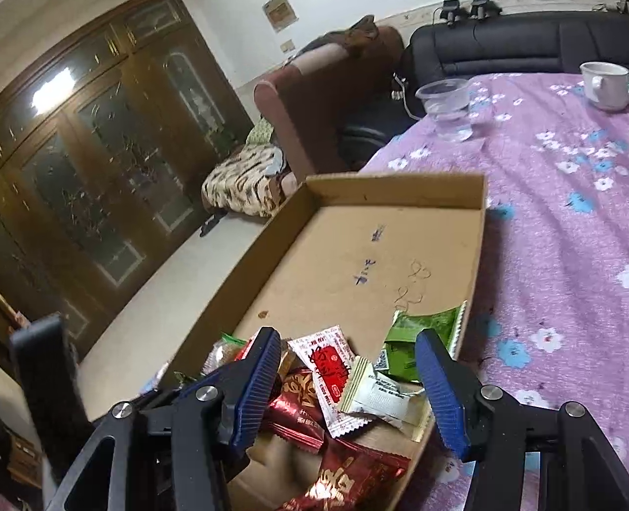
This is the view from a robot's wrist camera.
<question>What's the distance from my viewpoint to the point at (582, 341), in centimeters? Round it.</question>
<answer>13 cm</answer>
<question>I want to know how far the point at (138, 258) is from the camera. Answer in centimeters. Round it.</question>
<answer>262 cm</answer>
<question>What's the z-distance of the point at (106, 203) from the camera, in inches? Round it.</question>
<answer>91 in</answer>
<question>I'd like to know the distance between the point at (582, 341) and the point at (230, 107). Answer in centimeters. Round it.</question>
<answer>350 cm</answer>
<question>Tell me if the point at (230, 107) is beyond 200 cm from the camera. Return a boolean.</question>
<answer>True</answer>
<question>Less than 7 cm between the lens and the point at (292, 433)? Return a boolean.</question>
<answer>False</answer>
